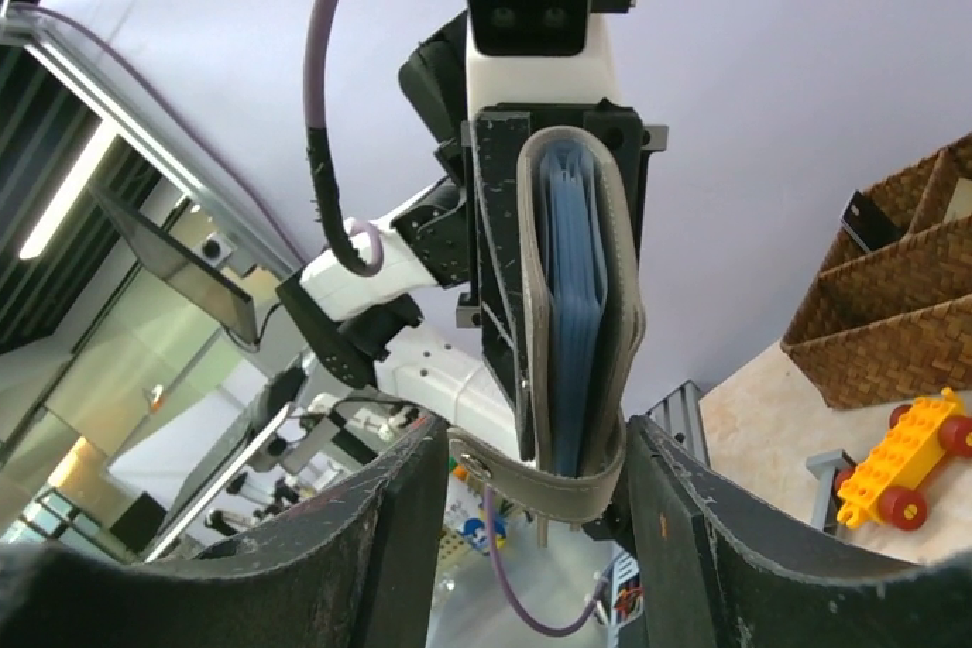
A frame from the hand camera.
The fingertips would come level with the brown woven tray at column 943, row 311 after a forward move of 8.0in.
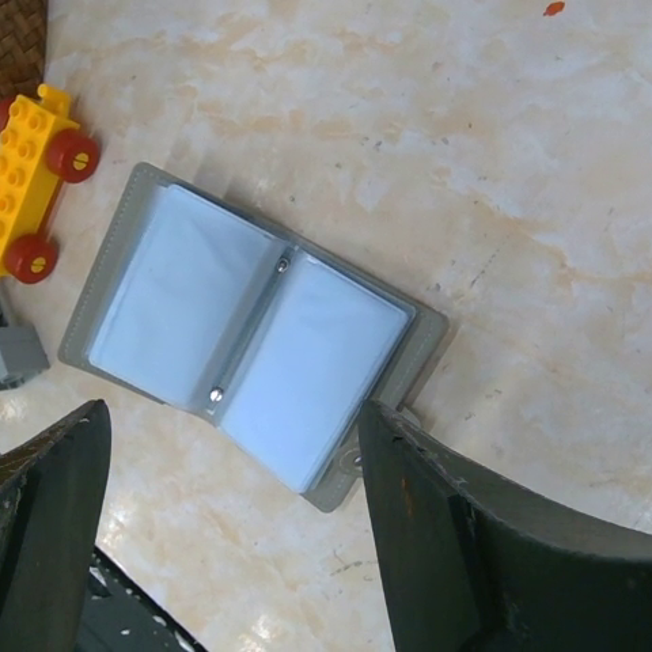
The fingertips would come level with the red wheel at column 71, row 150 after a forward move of 7.6in.
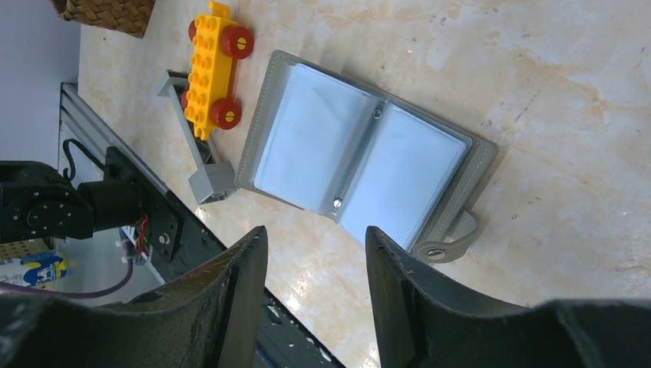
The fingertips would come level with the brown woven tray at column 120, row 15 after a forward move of 11.2in.
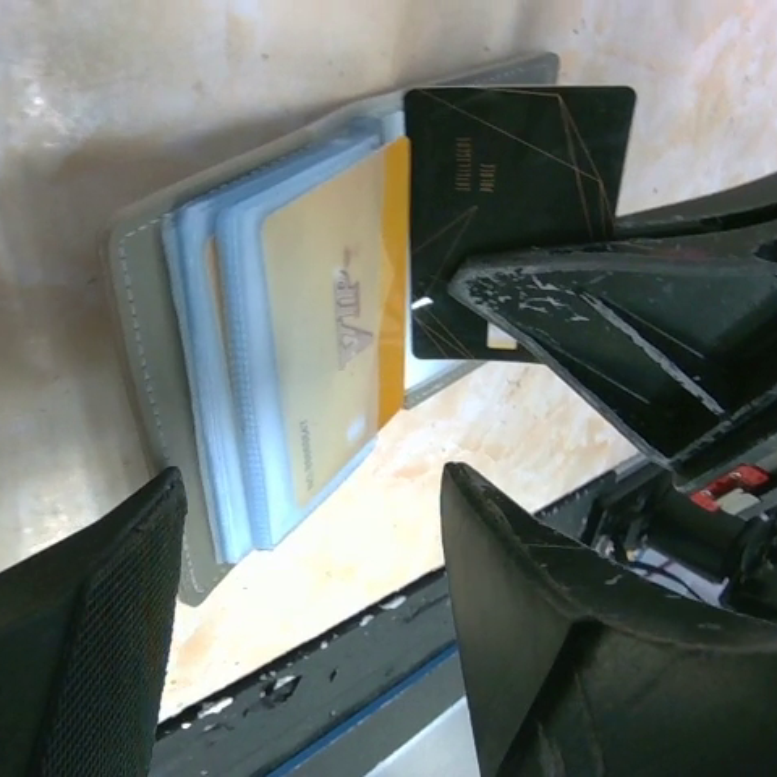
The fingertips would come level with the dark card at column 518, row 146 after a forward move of 3.0in.
